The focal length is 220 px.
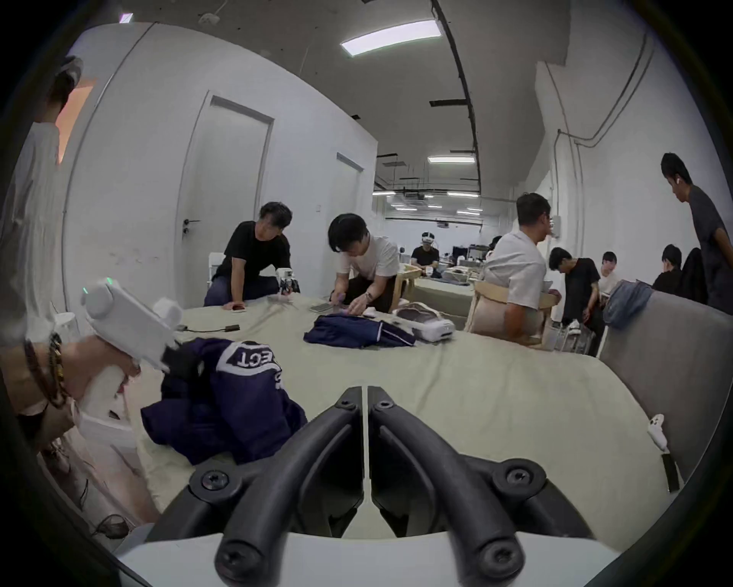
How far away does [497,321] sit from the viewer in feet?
3.41

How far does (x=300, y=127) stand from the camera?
2.13m

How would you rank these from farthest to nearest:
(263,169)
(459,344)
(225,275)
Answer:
1. (263,169)
2. (225,275)
3. (459,344)

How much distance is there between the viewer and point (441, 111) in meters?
4.33

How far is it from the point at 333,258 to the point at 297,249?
0.80 m

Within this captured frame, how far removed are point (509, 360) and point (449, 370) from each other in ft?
0.95

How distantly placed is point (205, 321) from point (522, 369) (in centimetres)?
128.4

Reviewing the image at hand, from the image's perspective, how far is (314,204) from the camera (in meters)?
2.73

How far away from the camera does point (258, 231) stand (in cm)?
120.3

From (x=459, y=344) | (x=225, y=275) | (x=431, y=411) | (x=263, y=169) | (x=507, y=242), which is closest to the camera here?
(x=431, y=411)

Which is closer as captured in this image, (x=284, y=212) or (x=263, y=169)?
(x=284, y=212)

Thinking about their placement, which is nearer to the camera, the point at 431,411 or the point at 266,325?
the point at 431,411

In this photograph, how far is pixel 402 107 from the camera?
4.57m

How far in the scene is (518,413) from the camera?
0.40 meters

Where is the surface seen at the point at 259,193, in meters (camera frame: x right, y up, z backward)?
(-1.141, 1.071, -1.976)

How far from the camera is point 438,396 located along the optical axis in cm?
48.6

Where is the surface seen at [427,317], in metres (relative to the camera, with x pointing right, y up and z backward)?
(0.257, -0.096, -0.891)

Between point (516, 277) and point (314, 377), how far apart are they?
100.1cm

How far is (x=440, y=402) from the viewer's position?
465 millimetres

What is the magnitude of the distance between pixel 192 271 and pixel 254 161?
4.195ft

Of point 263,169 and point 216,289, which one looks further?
point 263,169

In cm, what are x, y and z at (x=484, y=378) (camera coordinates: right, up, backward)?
(35.9, -25.5, -56.9)

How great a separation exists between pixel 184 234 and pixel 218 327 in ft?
4.39
